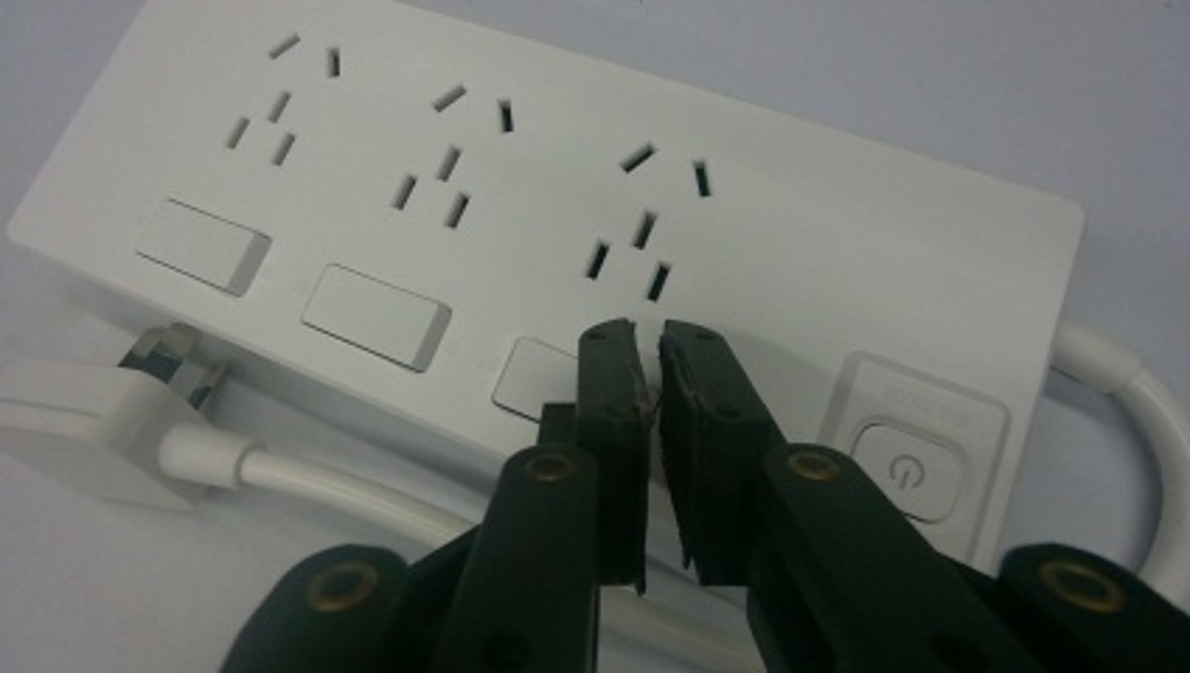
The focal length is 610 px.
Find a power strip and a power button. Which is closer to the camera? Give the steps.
Power strip: pixel (385, 189), depth ≈ 12.8 cm
Power button: pixel (910, 466), depth ≈ 10.3 cm
Depths: 10.3 < 12.8
Answer: power button
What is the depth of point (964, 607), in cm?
5.1
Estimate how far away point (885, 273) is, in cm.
11.2
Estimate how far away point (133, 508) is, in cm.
14.4
